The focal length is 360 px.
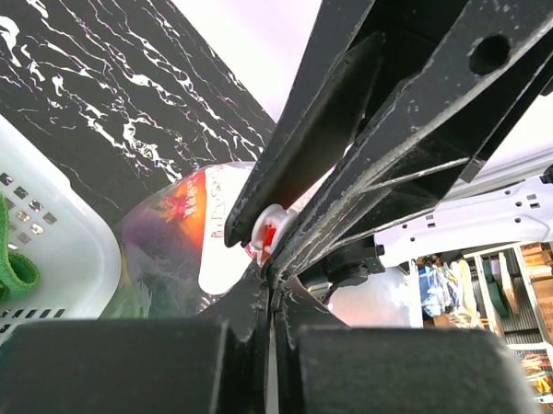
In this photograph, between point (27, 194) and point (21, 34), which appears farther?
point (21, 34)

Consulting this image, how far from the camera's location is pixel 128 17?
1.471 feet

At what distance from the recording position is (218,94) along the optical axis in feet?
1.794

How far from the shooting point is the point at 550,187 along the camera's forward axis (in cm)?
37.8

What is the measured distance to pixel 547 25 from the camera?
7.6 centimetres

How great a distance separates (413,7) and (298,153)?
0.171ft

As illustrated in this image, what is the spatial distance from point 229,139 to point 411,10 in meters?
0.443

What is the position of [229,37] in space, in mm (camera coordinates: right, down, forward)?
(-79, -283, 602)

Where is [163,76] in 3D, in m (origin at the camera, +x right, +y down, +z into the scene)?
(-0.145, -0.167, 0.464)

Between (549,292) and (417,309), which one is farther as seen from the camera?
(549,292)

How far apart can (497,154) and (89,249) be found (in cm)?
73.1

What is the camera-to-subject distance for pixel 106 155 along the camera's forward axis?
1.183 feet

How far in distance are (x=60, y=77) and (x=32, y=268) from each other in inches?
8.36

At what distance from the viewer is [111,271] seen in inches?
8.47

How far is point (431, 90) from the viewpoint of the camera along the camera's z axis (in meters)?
0.087

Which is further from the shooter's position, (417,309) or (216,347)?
(417,309)

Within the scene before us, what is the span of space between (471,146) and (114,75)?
395mm

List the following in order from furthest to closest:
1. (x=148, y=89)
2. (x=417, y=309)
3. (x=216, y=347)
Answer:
(x=417, y=309), (x=148, y=89), (x=216, y=347)

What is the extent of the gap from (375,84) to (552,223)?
354 mm

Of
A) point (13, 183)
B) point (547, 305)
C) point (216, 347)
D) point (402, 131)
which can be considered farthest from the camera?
point (547, 305)

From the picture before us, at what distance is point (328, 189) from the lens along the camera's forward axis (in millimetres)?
97

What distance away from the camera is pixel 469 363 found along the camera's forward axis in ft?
0.102

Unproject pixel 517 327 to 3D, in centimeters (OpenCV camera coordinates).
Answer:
(232.7, 117.0, 339.1)
